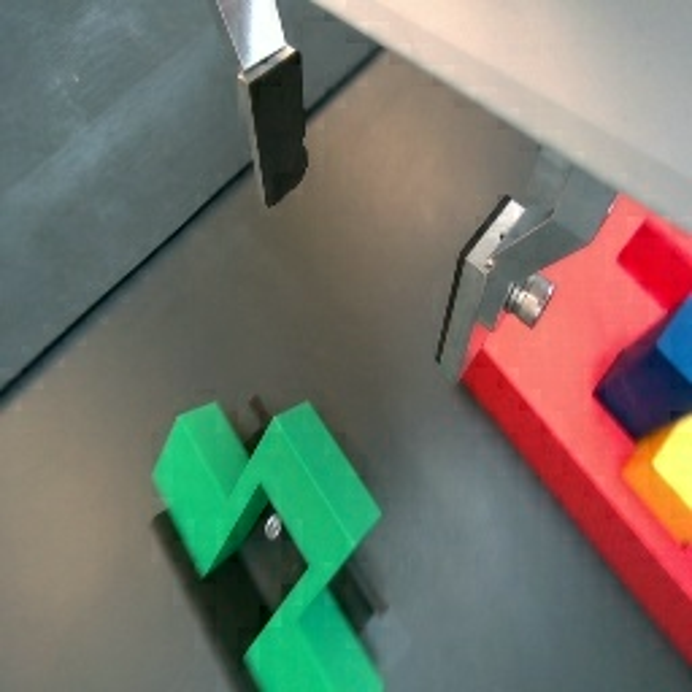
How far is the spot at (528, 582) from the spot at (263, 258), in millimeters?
~260 millimetres.
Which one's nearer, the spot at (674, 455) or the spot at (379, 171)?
The spot at (674, 455).
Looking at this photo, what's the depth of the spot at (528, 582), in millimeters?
~270 millimetres.
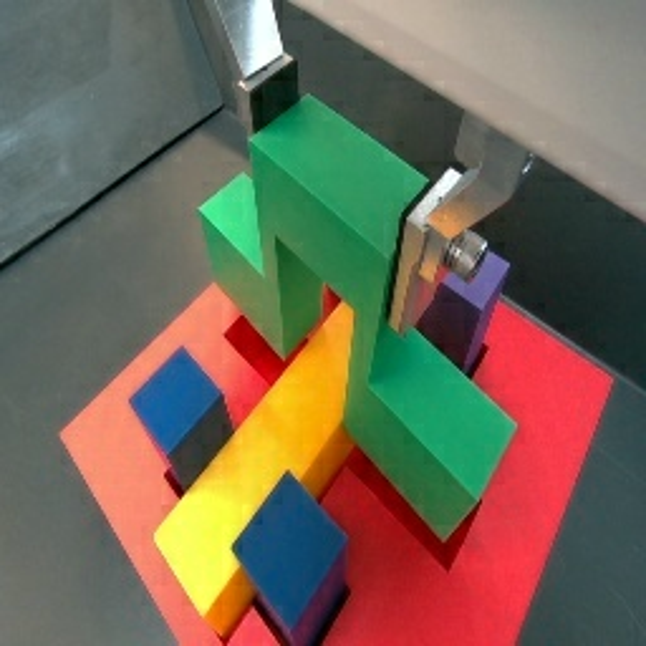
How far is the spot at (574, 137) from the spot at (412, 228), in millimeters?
~50 millimetres.
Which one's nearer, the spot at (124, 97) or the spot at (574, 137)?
The spot at (574, 137).
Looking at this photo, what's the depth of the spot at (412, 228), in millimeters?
~109 millimetres.
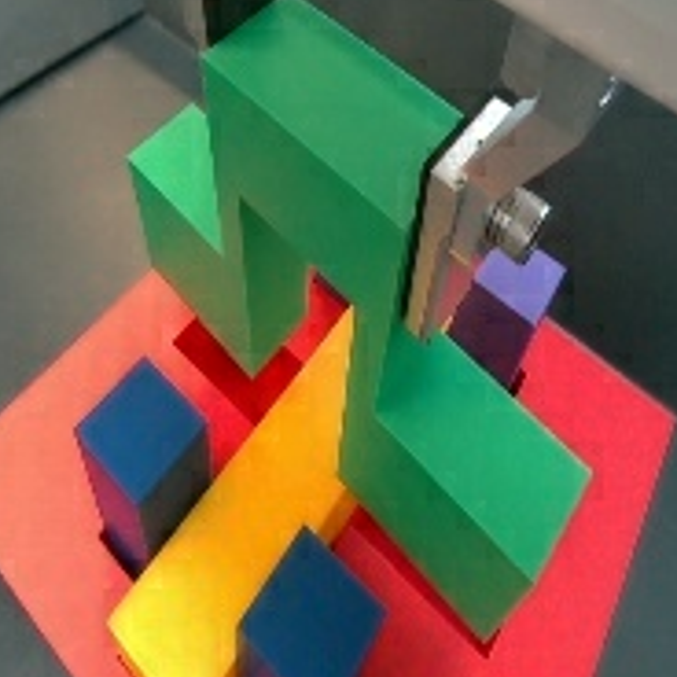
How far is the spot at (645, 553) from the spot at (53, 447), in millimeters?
~288 millimetres.
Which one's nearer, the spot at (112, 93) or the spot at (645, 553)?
The spot at (645, 553).
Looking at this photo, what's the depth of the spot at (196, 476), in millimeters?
~194 millimetres.
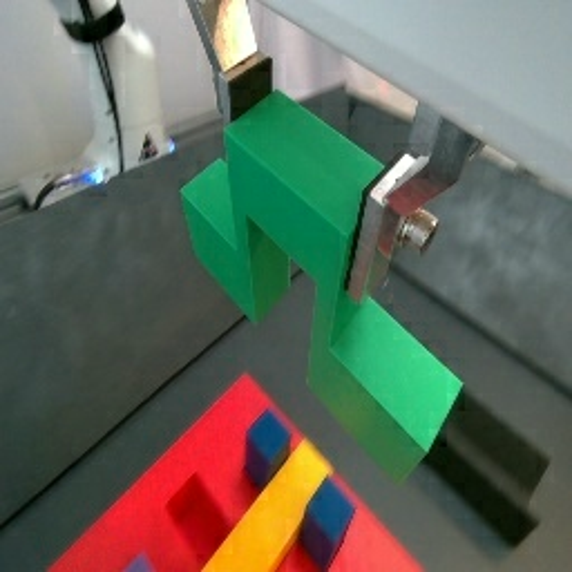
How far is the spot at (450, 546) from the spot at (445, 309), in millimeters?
~302 millimetres.
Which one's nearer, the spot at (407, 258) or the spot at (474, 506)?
The spot at (474, 506).
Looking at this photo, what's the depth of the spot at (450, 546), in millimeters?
~373 millimetres.
